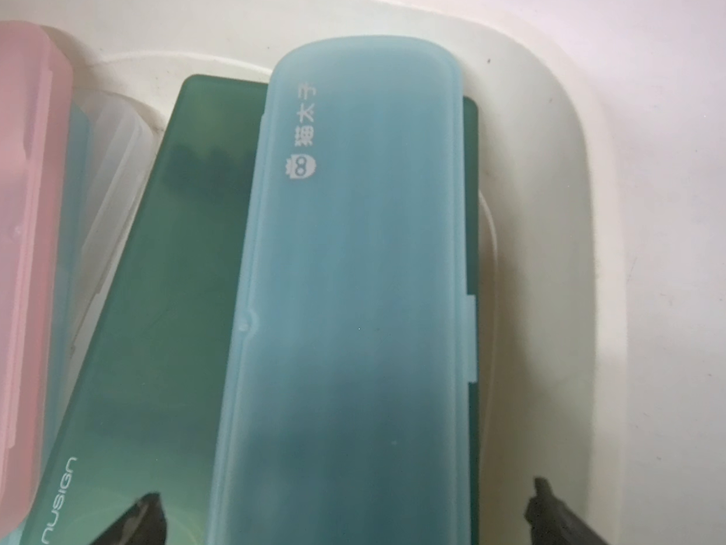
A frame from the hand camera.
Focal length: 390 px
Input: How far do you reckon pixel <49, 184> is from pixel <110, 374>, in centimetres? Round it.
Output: 9 centimetres
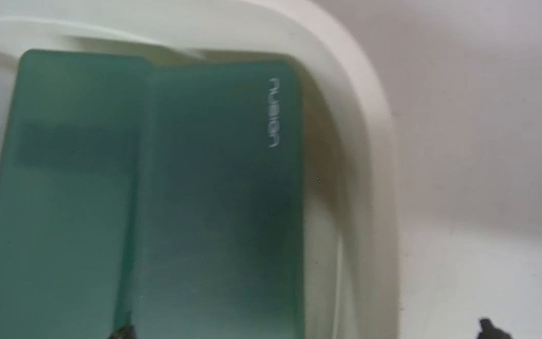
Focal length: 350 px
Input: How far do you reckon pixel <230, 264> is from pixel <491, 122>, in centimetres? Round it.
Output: 15 centimetres
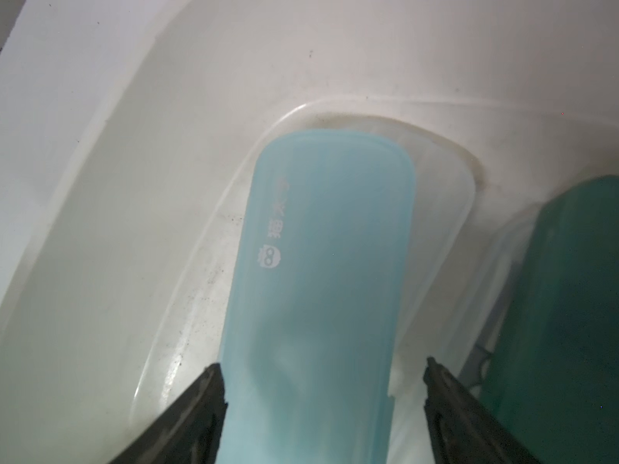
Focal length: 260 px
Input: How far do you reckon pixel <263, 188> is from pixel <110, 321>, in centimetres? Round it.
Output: 11 centimetres
